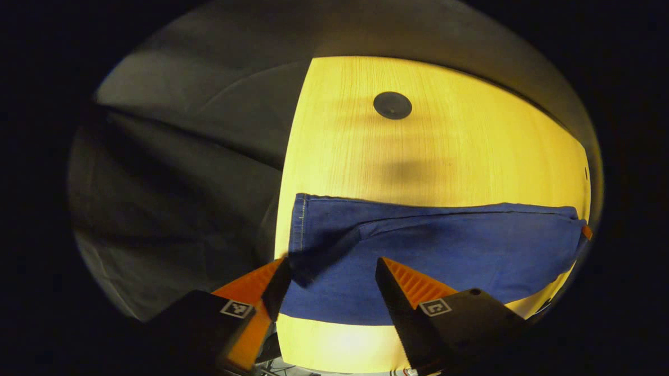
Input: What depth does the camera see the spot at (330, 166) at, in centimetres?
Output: 19.8 cm, roughly.
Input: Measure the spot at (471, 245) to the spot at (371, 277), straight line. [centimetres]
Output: Roughly 13.1 cm in a straight line.
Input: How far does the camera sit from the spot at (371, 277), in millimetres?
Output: The spot at (371, 277) sits about 173 mm away.
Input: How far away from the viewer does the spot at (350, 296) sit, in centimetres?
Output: About 17.2 cm from the camera.
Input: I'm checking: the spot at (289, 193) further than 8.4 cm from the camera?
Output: yep
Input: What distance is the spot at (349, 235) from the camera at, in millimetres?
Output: Close to 180 mm.
